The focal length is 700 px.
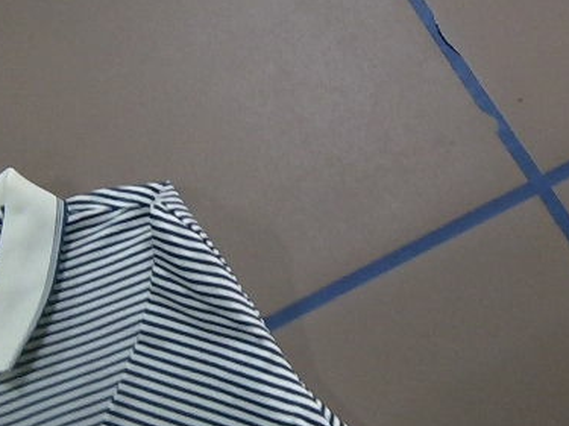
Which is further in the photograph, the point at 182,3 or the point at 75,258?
the point at 182,3

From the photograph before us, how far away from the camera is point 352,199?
1.470 feet

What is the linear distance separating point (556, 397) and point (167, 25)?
1.199 ft

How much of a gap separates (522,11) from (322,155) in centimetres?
17.6

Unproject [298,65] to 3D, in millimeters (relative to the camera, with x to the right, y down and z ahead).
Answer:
(10, -102, 493)

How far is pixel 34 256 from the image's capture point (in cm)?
45.4

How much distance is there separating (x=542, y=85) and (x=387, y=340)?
20.2cm

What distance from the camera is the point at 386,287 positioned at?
1.384ft

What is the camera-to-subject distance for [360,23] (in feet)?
1.64

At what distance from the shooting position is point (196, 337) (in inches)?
16.40

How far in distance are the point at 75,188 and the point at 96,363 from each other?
12.2cm

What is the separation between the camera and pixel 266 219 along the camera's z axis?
0.45 m

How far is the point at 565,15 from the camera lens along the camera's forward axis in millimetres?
478

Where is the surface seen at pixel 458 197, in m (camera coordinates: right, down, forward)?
(0.110, -0.010, 0.437)

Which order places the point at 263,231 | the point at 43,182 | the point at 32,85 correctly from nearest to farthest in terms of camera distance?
the point at 263,231, the point at 43,182, the point at 32,85

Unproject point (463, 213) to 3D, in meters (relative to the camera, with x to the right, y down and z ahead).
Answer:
(0.112, 0.000, 0.433)

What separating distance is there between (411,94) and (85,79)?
230 mm

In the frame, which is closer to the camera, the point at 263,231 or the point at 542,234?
the point at 542,234

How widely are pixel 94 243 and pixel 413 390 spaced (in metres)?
0.22

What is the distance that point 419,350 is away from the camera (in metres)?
0.40

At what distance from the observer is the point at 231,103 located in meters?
0.49

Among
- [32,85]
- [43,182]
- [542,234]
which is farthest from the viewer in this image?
[32,85]

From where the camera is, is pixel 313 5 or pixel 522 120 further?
pixel 313 5
